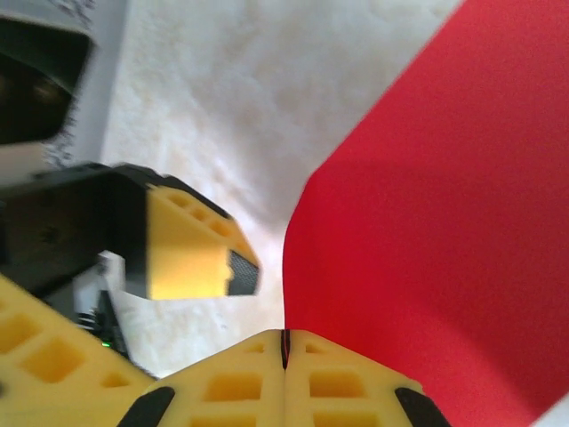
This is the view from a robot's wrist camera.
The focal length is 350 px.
From the camera, how far is the red sheet near (436, 249) (meters)?

around 0.132 m

Answer this for the image: the point at (495, 362) closer to the camera than the point at (176, 170)?

yes

Check whether the distance from the camera to the point at (231, 44) is below 0.1 m.

no

Camera-to-point at (188, 384) range (meters)?

around 0.065 m

Give the depth of the point at (211, 226) relative to the camera. Report lengths in meters.

around 0.161 m

In three-dimensional space, how far apart are the point at (176, 170) and the red sheet near (436, 249) (meters)?

around 0.260 m

How far does the camera sit from the point at (487, 139) (meters)?

around 0.119 m

depth of the point at (182, 347)
Report lengths in meters.

around 0.302 m

